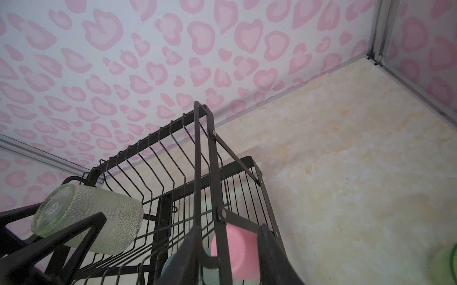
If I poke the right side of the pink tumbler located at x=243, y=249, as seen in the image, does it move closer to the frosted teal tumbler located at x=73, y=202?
yes
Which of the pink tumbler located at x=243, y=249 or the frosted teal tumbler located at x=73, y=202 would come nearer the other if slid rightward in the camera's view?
the frosted teal tumbler
